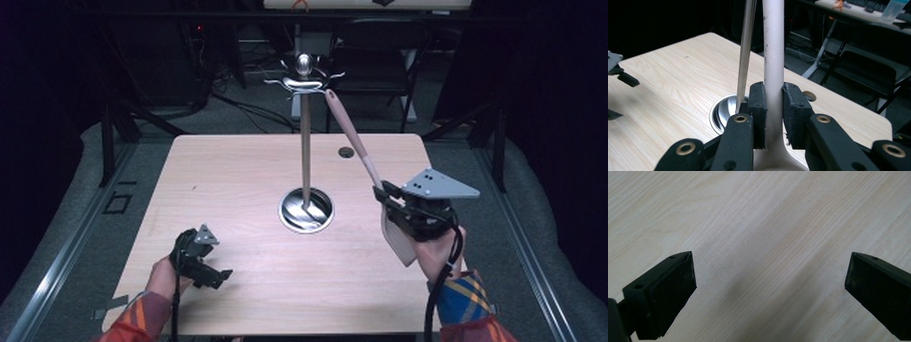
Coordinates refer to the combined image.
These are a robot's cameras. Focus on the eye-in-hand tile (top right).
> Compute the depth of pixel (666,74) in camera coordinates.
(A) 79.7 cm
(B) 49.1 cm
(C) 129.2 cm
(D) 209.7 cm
B
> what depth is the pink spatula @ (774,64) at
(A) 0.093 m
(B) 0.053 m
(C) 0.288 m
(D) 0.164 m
A
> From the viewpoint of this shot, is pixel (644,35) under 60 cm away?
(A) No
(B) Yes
A
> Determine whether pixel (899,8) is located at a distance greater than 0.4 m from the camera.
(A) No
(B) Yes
B
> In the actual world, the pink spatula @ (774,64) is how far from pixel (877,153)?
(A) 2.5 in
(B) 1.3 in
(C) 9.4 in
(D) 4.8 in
A
